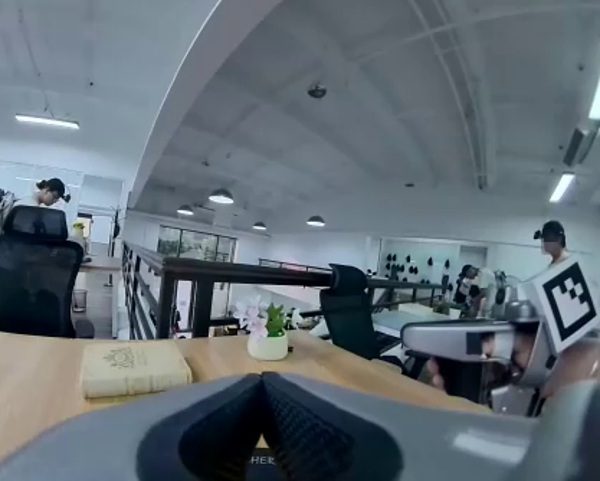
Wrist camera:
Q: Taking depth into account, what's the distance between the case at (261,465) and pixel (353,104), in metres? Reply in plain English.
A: Approximately 4.06 meters.
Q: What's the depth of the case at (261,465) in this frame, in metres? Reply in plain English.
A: The camera is 0.22 meters from the case at (261,465).
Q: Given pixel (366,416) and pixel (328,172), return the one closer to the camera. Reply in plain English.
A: That's pixel (366,416).
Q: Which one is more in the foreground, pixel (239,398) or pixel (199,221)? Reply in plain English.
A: Pixel (239,398) is closer to the camera.
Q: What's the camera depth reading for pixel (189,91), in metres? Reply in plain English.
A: Roughly 1.29 meters from the viewpoint.
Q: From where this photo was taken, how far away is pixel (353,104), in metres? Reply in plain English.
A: About 3.27 meters.
